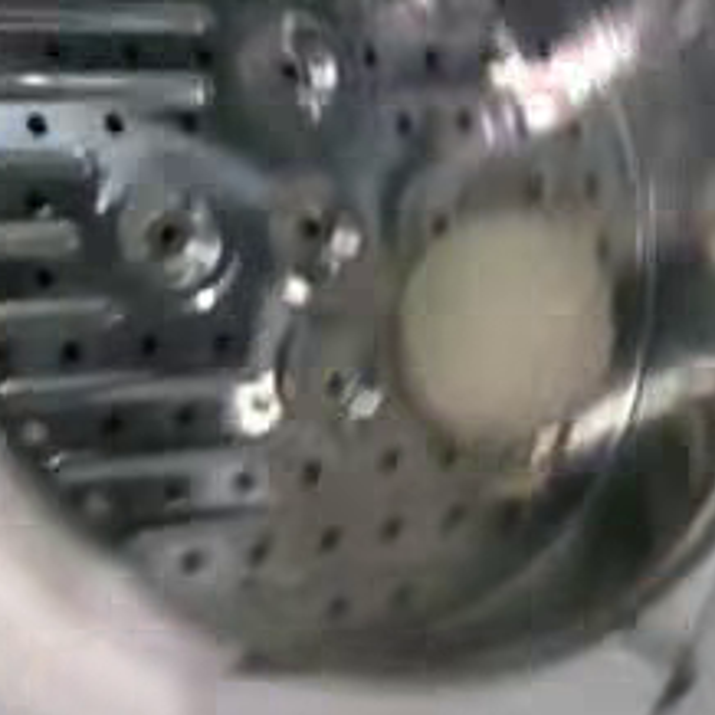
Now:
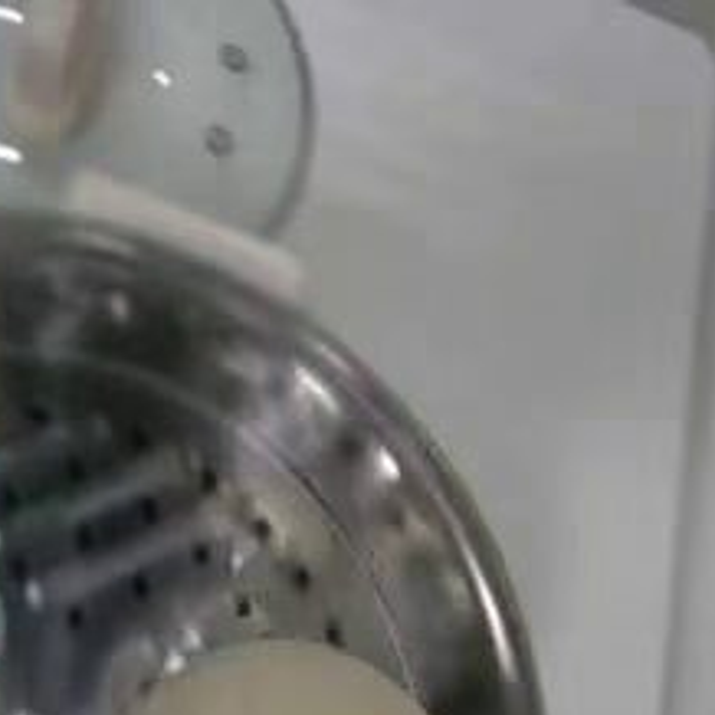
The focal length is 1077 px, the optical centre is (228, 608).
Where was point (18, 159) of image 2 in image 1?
out of view
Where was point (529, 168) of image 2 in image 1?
out of view
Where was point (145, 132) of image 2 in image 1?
out of view
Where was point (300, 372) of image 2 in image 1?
out of view
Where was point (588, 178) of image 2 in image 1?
out of view
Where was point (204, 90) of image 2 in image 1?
out of view
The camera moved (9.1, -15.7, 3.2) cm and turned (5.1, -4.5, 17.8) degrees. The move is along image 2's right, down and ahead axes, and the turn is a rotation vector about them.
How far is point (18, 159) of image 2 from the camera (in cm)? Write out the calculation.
In image 1: out of view, so can't triangulate
Depth by eye: about 54.9 cm
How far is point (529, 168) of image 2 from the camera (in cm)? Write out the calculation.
In image 1: out of view, so can't triangulate
Depth by eye: about 63.1 cm
